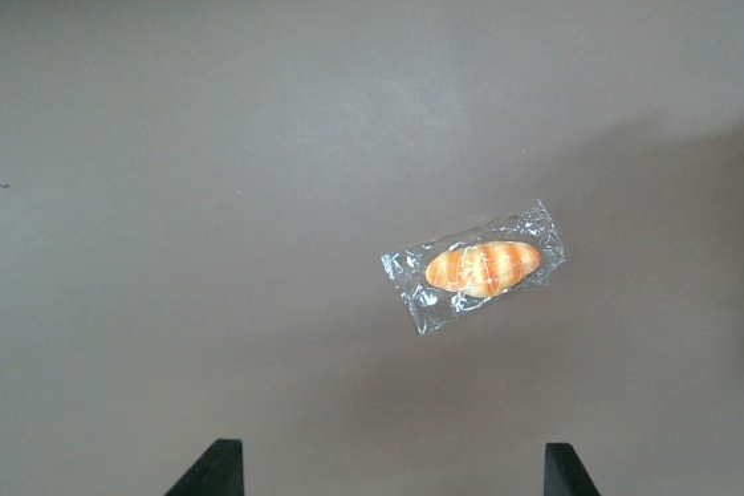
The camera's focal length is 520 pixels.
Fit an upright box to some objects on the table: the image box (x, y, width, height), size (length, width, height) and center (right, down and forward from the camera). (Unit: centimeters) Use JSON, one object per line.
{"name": "plastic wrapped bread", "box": [382, 202, 183, 132], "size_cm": [20.8, 10.3, 3.3], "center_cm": [12.8, 2.5, 60.3]}

